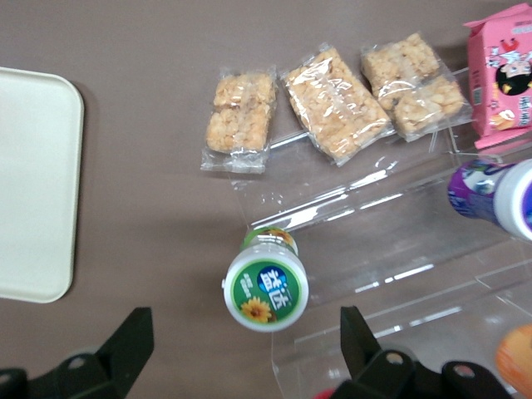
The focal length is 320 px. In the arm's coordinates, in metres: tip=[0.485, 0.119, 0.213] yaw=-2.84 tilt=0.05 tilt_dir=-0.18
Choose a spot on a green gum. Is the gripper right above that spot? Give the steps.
Green gum: pixel (266, 288)
Going straight down, the gripper lands at: (258, 275)
Offset right in the image: about 0.006 m
Offset up in the image: about -0.008 m
Image right, in the arm's axes = (cos(yaw), sin(yaw)) = (cos(-2.84), sin(-2.84)) = (-0.955, -0.297)
Image up, in the arm's axes = (-sin(yaw), cos(yaw)) = (0.297, -0.955)
Move = offset right * image right + offset up * image up = 0.006 * (-0.955, -0.297) + (-0.008) * (0.297, -0.955) = (-0.008, 0.006) m
Goal = tip + move = (0.485, 0.119) + (-0.008, 0.006) = (0.477, 0.125) m
Length of the move = sqrt((-0.008)^2 + 0.006^2) = 0.010 m
Lined up (within 0.02 m)? 0.010 < 0.02, so yes
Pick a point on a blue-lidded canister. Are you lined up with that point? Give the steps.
Blue-lidded canister: pixel (499, 198)
Going straight down, the gripper lands at: (258, 275)
Offset right in the image: about 0.158 m
Offset up in the image: about 0.045 m
Image right, in the arm's axes = (cos(yaw), sin(yaw)) = (cos(-2.84), sin(-2.84)) = (-0.955, -0.297)
Image up, in the arm's axes = (-sin(yaw), cos(yaw)) = (0.297, -0.955)
Move = offset right * image right + offset up * image up = 0.158 * (-0.955, -0.297) + 0.045 * (0.297, -0.955) = (-0.138, -0.090) m
Goal = tip + move = (0.485, 0.119) + (-0.138, -0.090) = (0.347, 0.029) m
Length of the move = sqrt((-0.138)^2 + (-0.090)^2) = 0.165 m
Lined up (within 0.02 m)? 0.165 >= 0.02, so no
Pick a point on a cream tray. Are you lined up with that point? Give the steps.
Cream tray: pixel (33, 183)
Going straight down, the gripper lands at: (258, 275)
Offset right in the image: about -0.278 m
Offset up in the image: about 0.055 m
Image right, in the arm's axes = (cos(yaw), sin(yaw)) = (cos(-2.84), sin(-2.84)) = (-0.955, -0.297)
Image up, in the arm's axes = (-sin(yaw), cos(yaw)) = (0.297, -0.955)
Move = offset right * image right + offset up * image up = -0.278 * (-0.955, -0.297) + 0.055 * (0.297, -0.955) = (0.282, 0.030) m
Goal = tip + move = (0.485, 0.119) + (0.282, 0.030) = (0.767, 0.149) m
Length of the move = sqrt(0.282^2 + 0.030^2) = 0.284 m
Lined up (within 0.02 m)? 0.284 >= 0.02, so no
